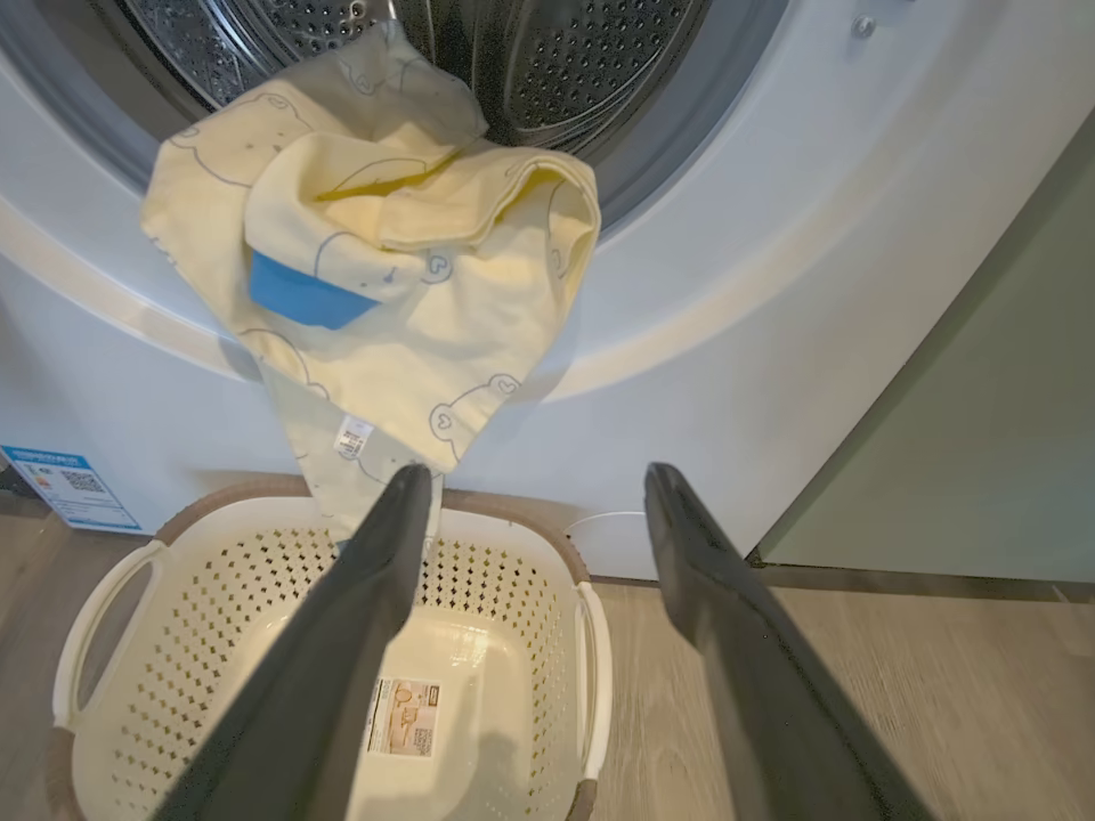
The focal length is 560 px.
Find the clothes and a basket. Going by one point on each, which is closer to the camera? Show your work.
Clothes: pixel (405, 309), depth ≈ 28.3 cm
Basket: pixel (176, 651), depth ≈ 38.0 cm
Compare the depths: 28.3 < 38.0
Answer: clothes
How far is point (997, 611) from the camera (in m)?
0.565
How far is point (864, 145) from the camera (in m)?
0.230
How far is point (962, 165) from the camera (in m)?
0.224
